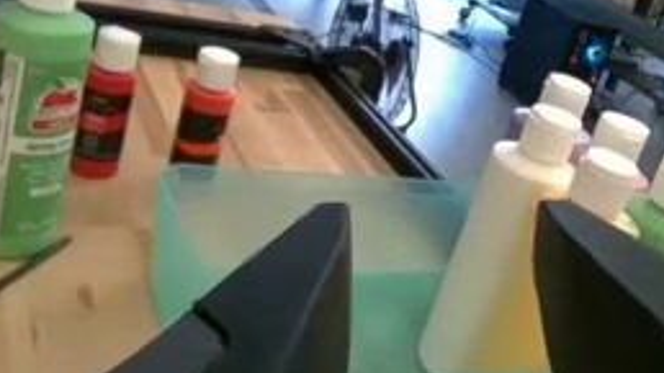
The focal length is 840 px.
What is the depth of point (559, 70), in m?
3.588
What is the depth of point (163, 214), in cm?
44.5
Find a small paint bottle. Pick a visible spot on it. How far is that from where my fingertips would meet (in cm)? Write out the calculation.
Where the fingertips would meet: at (462, 241), depth ≈ 10.9 cm
Small paint bottle: at (109, 93), depth ≈ 53.6 cm
Forward = object depth − fingertip depth = 53.6 − 10.9 = 42.7 cm
Right of the fingertips ≈ -18.5 cm
Down from the fingertips ≈ -2.2 cm
Distance = √(forward² + right² + down²) = √(42.7² + (-18.5)² + (-2.2)²) = 46.6 cm
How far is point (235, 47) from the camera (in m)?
0.835
